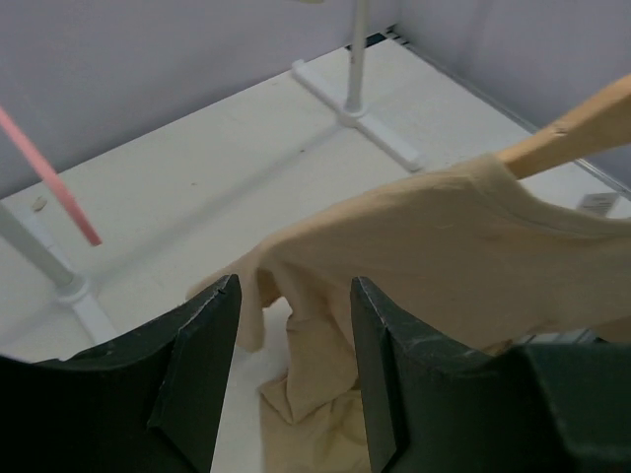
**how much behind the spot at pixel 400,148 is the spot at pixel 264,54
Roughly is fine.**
11 cm

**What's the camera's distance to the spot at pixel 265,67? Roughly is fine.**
84 cm

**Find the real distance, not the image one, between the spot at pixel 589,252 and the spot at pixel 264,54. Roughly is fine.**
74 cm

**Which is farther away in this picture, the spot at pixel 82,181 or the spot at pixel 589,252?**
the spot at pixel 82,181

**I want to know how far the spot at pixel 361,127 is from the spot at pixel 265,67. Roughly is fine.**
27 cm

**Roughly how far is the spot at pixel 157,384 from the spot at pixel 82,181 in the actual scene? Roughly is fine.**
73 cm

